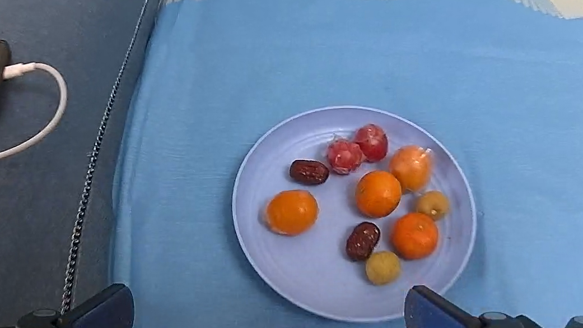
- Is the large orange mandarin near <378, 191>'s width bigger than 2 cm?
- yes
